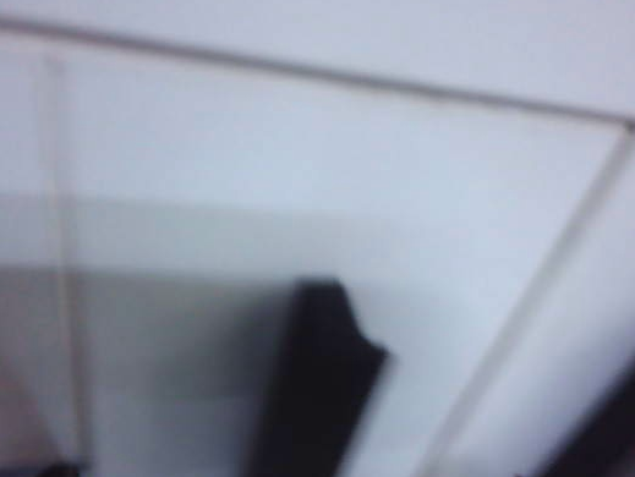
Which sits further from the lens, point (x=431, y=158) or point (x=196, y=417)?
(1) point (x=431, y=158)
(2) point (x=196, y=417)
2
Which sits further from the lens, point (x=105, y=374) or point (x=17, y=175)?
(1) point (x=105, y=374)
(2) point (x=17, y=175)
1
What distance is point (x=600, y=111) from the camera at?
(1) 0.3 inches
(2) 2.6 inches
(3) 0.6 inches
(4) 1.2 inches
2
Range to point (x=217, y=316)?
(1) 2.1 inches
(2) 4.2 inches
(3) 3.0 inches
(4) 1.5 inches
3
